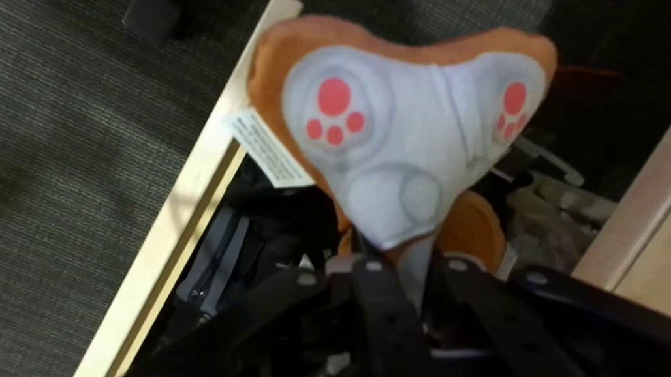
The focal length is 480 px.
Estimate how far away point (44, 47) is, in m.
0.91
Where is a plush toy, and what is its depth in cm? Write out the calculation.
Location: (406, 122)
Edges: (261, 37), (484, 173)
Size in the image = sqrt((484 - 261)**2 + (173 - 37)**2) = 261 px
Actual size ~ 7.3 cm
Depth = focal length * actual size / size in the image = 480 * 7.3 / 261 = 13.4 cm
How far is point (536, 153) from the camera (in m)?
0.35
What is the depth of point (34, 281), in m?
1.02
